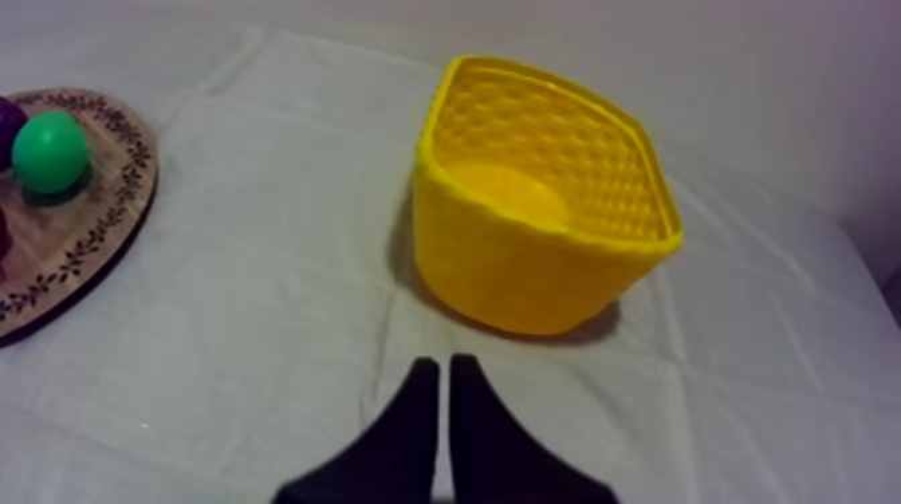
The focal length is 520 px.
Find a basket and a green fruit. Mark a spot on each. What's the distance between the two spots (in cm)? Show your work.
Basket: at (558, 236), depth: about 27.2 cm
Green fruit: at (51, 142), depth: about 27.7 cm
Offset in the image plane: about 34.8 cm
Depth offset = 27.7 - 27.2 = 0.5 cm
Total distance = sqrt(offset in the image plane^2 + depth offset^2) = sqrt(34.8^2 + 0.5^2) = 34.8 cm
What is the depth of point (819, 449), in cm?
36.1
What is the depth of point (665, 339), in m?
0.398
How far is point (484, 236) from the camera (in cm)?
28.5
